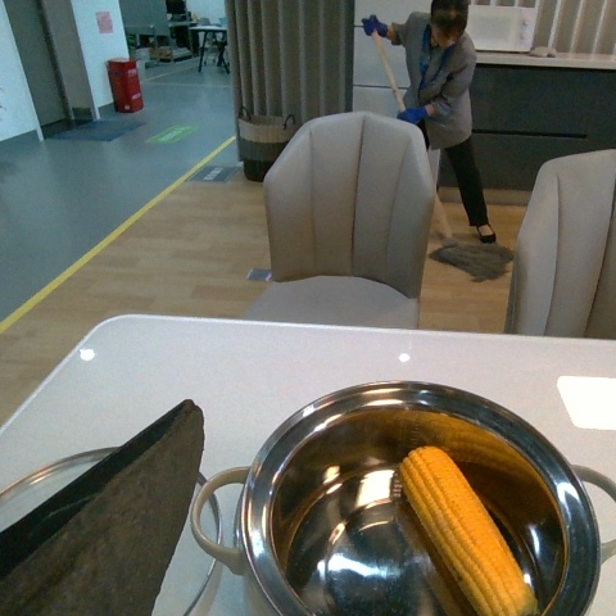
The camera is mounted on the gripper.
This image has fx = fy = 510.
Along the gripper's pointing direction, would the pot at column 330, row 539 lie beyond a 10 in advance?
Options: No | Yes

No

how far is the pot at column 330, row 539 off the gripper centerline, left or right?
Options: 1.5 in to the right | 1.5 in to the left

1.5 in to the left

